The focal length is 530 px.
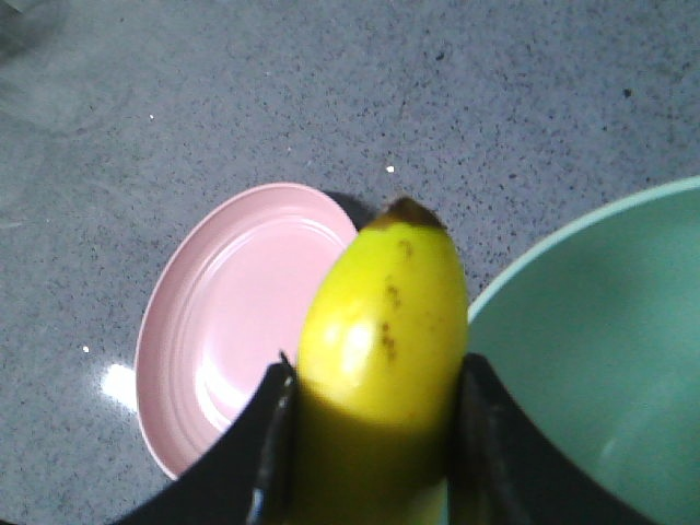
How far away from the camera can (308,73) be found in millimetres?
449

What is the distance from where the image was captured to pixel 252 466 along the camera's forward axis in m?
0.073

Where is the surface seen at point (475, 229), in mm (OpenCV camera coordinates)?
(69, -12, 306)

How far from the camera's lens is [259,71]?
0.492m

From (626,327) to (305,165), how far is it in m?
0.263

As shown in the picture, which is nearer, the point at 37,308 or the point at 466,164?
the point at 466,164

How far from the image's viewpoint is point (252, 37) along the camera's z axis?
0.522 metres

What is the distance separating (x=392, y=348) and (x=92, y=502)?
0.394 meters

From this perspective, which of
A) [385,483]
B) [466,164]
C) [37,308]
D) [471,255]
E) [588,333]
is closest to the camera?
[385,483]

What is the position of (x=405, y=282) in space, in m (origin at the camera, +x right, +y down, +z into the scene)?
(0.009, 0.006, 0.093)

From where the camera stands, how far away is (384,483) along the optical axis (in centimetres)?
7.0

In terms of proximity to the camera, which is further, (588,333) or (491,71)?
(491,71)

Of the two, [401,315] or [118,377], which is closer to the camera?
[401,315]

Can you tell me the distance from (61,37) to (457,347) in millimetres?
939

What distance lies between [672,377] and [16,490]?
487 mm

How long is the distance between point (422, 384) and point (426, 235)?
27 mm

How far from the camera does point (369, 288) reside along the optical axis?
0.093 m

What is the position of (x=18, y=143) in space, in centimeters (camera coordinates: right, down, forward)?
(-47.4, -15.1, 76.1)

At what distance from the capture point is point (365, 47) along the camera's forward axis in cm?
42.1

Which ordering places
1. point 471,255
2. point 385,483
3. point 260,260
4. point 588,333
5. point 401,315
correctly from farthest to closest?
point 260,260 → point 471,255 → point 588,333 → point 401,315 → point 385,483

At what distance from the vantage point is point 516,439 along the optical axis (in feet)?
0.252

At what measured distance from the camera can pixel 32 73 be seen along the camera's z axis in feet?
2.777
